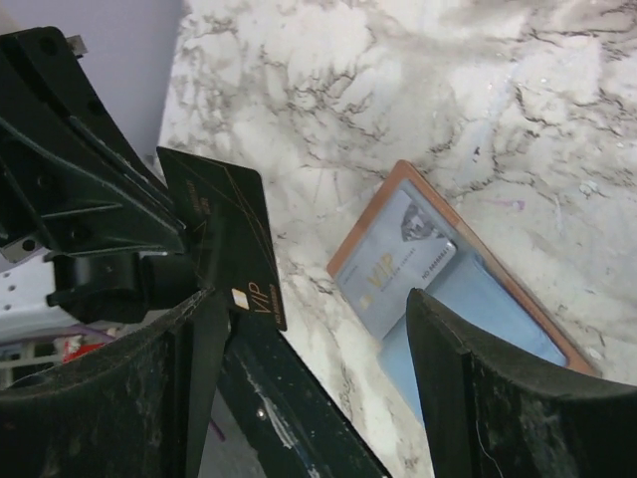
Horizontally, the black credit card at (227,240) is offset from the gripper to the left.
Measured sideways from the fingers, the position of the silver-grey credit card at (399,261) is 4.8 cm right.
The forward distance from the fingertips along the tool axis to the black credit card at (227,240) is 3.6 cm.
